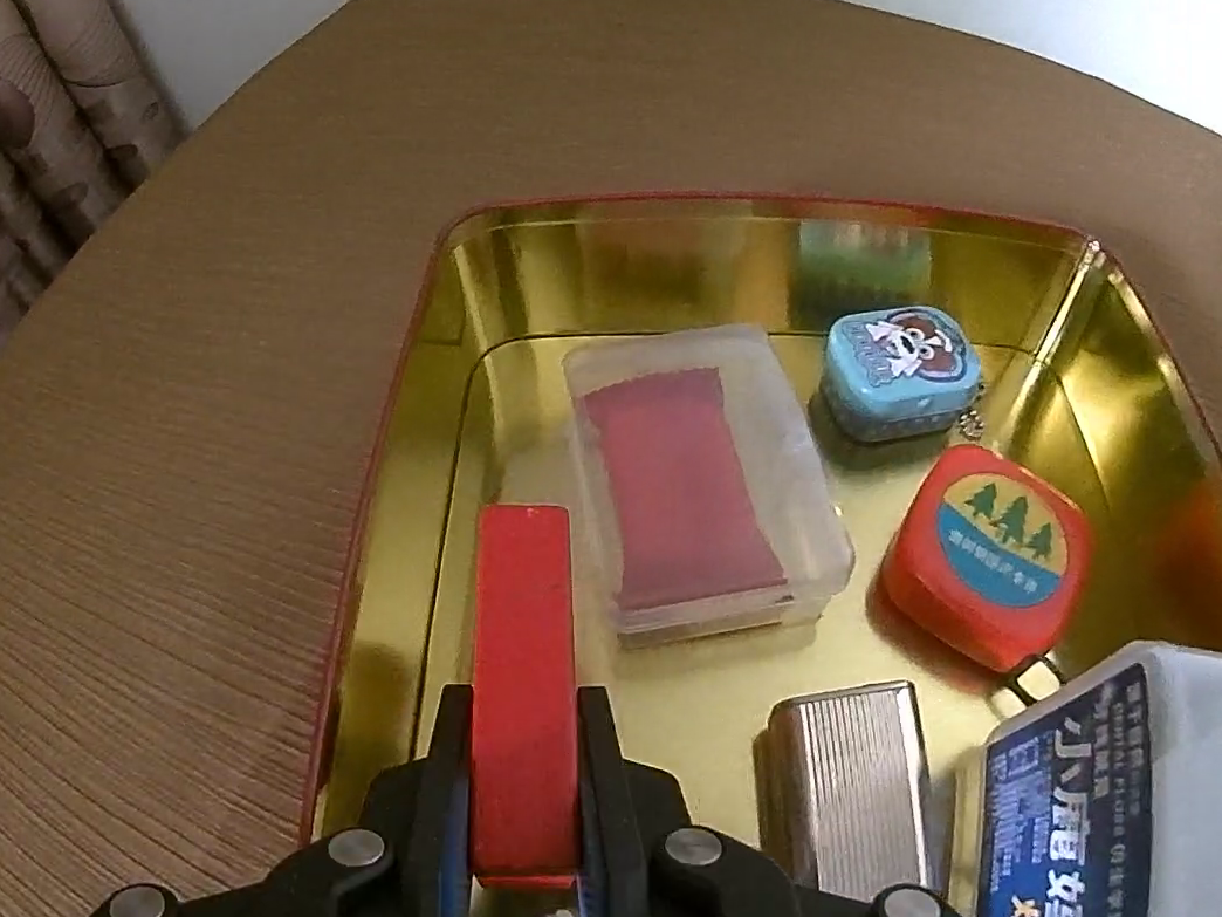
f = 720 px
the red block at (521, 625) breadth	15 mm
